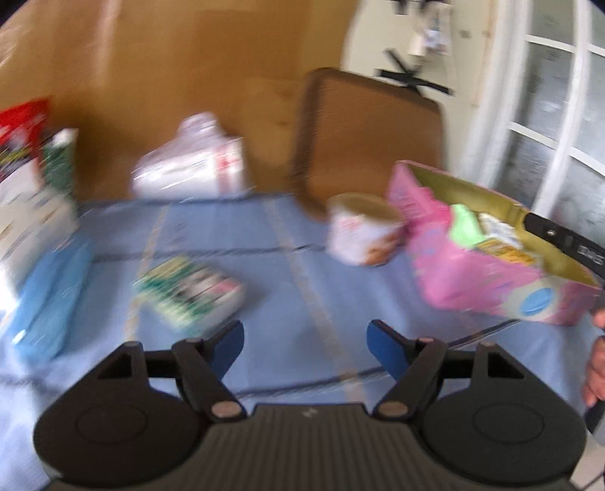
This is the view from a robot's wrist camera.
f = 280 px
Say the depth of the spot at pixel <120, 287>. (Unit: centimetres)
Approximately 21.5 centimetres
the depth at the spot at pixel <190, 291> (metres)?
Approximately 0.197 metres
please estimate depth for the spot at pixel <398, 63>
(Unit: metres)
Approximately 0.445 metres
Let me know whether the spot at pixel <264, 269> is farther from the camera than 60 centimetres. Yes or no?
No
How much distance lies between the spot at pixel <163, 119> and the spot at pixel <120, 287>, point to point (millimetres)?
Approximately 309 millimetres
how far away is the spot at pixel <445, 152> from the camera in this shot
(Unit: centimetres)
Approximately 56.8 centimetres
